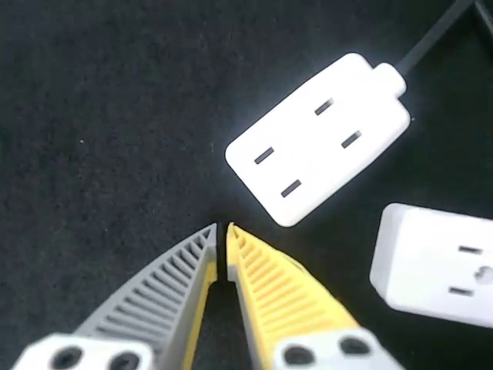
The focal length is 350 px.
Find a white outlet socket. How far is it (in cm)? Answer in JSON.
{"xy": [320, 158], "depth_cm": 9.7}
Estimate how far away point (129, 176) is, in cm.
12.1
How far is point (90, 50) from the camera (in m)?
0.120
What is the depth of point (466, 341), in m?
0.119
